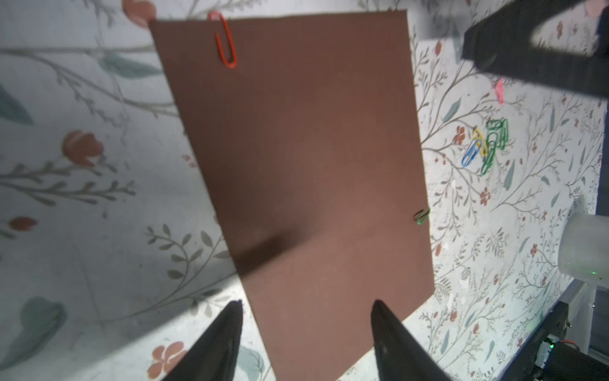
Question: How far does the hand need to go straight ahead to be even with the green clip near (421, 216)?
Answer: approximately 82 mm

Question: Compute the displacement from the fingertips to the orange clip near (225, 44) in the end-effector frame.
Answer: left 35 mm; up 99 mm; forward 51 mm

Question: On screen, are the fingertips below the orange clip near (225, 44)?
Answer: yes

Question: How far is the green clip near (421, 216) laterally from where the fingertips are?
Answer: right 94 mm

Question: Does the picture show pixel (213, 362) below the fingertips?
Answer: yes

